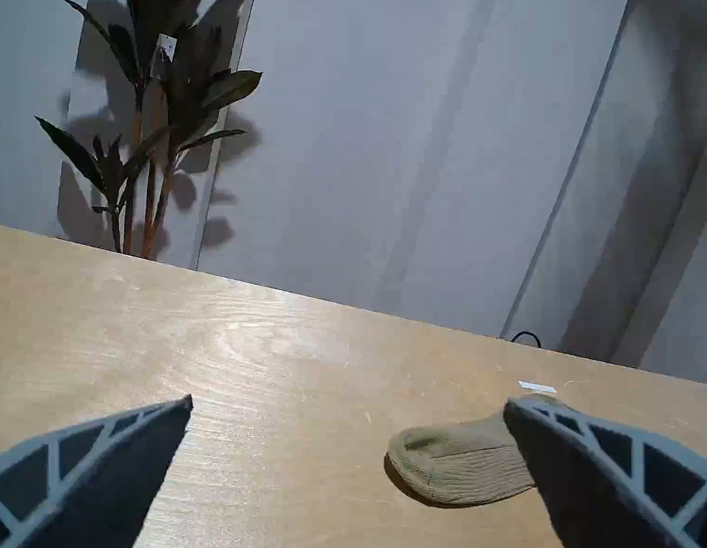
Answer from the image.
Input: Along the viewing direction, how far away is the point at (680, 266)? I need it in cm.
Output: 196.9 centimetres
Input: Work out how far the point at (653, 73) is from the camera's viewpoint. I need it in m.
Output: 1.822 metres
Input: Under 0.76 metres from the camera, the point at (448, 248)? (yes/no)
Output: No
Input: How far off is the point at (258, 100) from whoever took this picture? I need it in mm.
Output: 1669 millimetres
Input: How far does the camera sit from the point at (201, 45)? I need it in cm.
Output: 137.5 centimetres
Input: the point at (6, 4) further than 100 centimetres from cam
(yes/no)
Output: Yes
